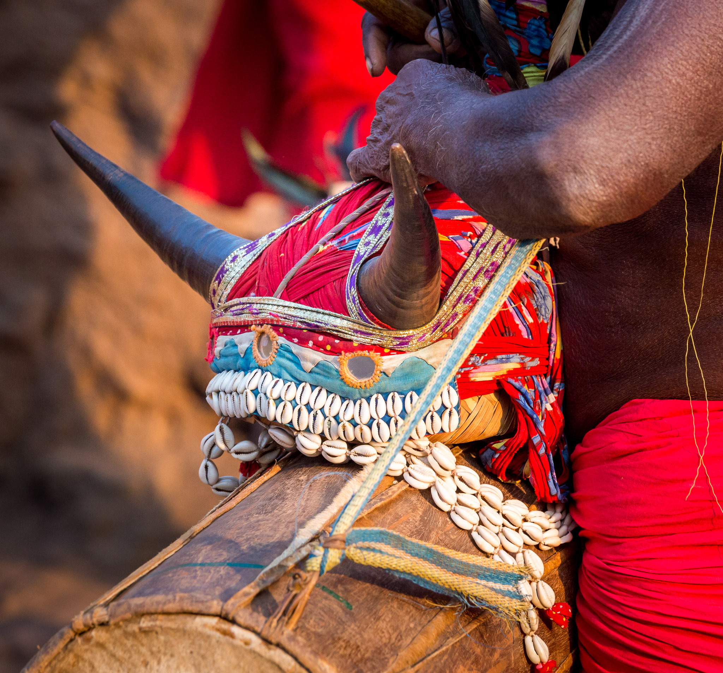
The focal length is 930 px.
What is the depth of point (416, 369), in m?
0.70
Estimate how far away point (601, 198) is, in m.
0.55
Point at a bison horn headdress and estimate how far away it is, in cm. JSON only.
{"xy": [381, 361], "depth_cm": 69.9}
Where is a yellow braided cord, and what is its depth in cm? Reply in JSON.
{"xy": [438, 378], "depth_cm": 61.4}
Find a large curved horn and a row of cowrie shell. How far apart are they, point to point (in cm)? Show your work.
Large curved horn: pixel (156, 217), depth ≈ 87.2 cm
Row of cowrie shell: pixel (332, 404), depth ≈ 71.0 cm
Difference in the image plane ≈ 23.6 cm
Depth difference = 87.2 - 71.0 = 16.2 cm
Straight-line distance = √(difference in the image plane² + depth difference²) = √(23.6² + 16.2²) = 28.6 cm
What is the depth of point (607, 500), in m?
0.72
